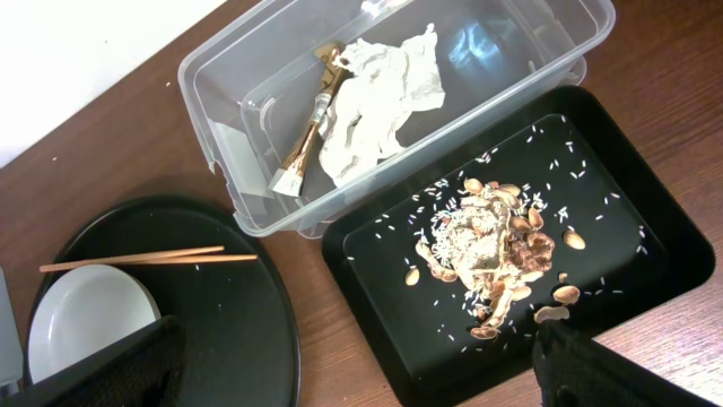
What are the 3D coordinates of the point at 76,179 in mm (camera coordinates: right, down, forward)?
(-380, -32, 489)

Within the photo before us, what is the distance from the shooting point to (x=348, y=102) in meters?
0.356

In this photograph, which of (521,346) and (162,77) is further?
(162,77)

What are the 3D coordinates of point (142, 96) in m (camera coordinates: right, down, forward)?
(-0.283, -0.140, 0.478)

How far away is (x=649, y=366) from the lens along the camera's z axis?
30.3cm

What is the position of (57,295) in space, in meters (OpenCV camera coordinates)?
(-0.368, 0.113, 0.443)

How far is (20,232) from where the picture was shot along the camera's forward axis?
0.502 m

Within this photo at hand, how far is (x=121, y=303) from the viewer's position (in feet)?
1.431

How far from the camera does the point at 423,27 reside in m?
0.390

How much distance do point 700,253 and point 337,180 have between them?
12.01 inches

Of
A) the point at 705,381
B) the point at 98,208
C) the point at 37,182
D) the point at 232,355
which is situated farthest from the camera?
the point at 37,182

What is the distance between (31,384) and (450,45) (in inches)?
25.40

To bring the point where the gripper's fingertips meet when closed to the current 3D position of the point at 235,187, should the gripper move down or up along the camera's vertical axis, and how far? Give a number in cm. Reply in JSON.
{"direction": "up", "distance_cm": 4.8}

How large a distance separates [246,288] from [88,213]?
0.842 feet

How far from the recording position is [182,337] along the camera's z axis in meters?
0.094

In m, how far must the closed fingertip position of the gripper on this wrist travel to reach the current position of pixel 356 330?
0.289

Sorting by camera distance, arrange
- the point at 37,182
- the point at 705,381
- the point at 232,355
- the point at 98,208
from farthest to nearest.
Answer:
the point at 37,182 → the point at 98,208 → the point at 232,355 → the point at 705,381

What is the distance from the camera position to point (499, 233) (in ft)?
1.086

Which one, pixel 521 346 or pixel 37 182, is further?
pixel 37 182

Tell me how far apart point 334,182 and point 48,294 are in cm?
38.3

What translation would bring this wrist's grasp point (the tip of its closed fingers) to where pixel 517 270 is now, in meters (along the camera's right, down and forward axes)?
(0.142, 0.025, 0.229)

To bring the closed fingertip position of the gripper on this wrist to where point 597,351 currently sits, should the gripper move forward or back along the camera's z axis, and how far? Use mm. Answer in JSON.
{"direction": "back", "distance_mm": 21}

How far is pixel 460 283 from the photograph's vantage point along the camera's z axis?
346 millimetres

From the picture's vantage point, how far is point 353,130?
0.361m

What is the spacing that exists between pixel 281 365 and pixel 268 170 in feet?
0.676

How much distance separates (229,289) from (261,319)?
0.163 feet
